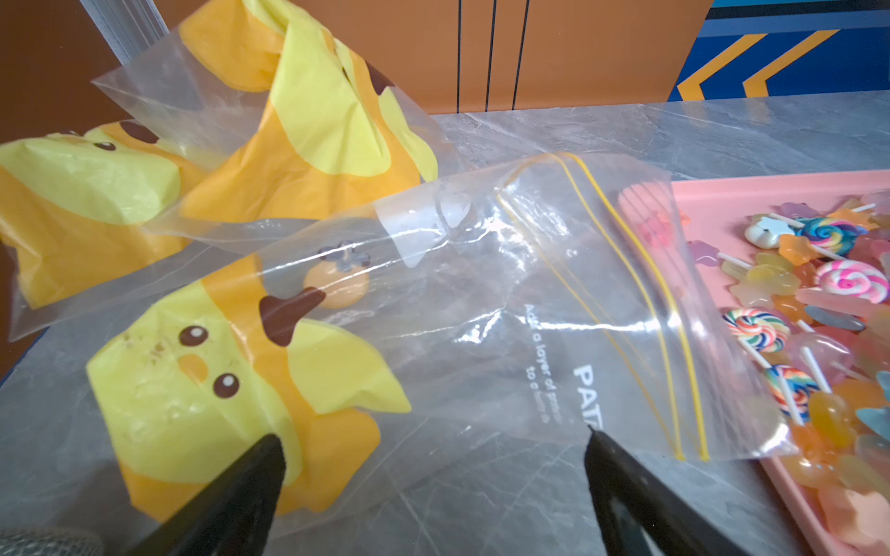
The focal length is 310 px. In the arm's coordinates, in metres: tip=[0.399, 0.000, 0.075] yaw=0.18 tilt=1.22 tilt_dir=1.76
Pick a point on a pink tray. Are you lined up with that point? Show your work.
Pink tray: at (718, 203)
Spot straight below the gripper: (438, 491)
Gap right in the image ≈ 0.226 m
Gap up in the image ≈ 0.182 m
Image right, in the arm's axes = (cos(yaw), sin(yaw)) = (cos(0.18), sin(0.18)) = (0.984, 0.179)
Image up, in the arm's axes = (-sin(yaw), cos(yaw)) = (-0.179, 0.984)
Move = gap right * image right + gap up * image up = 0.226 * (0.984, 0.179) + 0.182 * (-0.179, 0.984) = (0.190, 0.220) m
New position = tip + move = (0.399, 0.000) + (0.190, 0.220) = (0.589, 0.220) m
Distance to move = sqrt(0.190^2 + 0.220^2) = 0.291 m
Lined up (within 0.02 m)? 0.291 >= 0.02, so no
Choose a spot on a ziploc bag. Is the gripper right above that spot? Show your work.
Ziploc bag: at (341, 143)
Spot straight below the gripper: (438, 491)
Gap right in the image ≈ -0.034 m
Gap up in the image ≈ 0.082 m
Image right, in the arm's axes = (cos(yaw), sin(yaw)) = (cos(0.18), sin(0.18)) = (0.984, 0.179)
Image up, in the arm's axes = (-sin(yaw), cos(yaw)) = (-0.179, 0.984)
Move = gap right * image right + gap up * image up = -0.034 * (0.984, 0.179) + 0.082 * (-0.179, 0.984) = (-0.048, 0.075) m
New position = tip + move = (0.399, 0.000) + (-0.048, 0.075) = (0.351, 0.075) m
Distance to move = sqrt((-0.048)^2 + 0.075^2) = 0.089 m
Lined up (within 0.02 m)? 0.089 >= 0.02, so no
